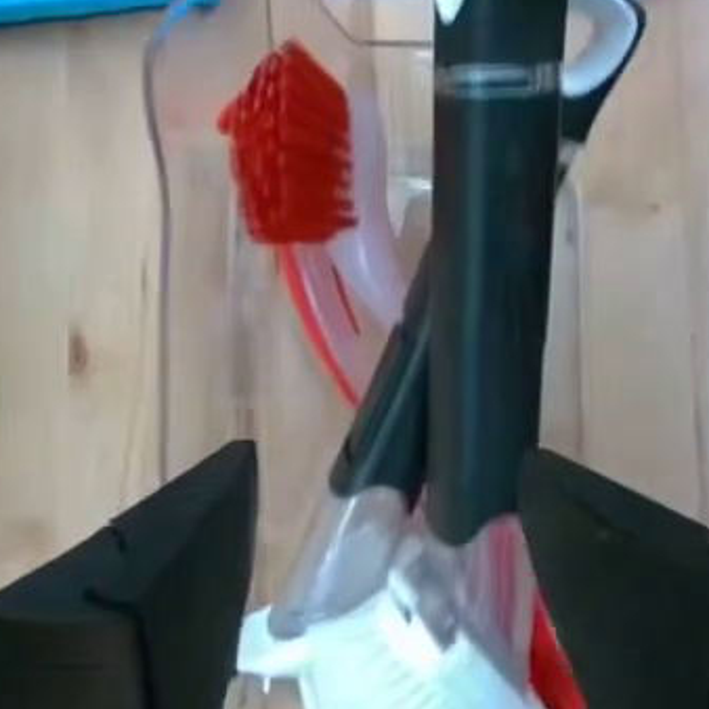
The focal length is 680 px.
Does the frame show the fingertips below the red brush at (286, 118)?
Yes.
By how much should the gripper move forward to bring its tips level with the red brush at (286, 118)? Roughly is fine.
0.14 meters.
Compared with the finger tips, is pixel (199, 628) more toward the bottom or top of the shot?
Bottom.
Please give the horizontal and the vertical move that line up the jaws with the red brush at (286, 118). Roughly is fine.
0.02 meters to the left; 0.05 meters up.
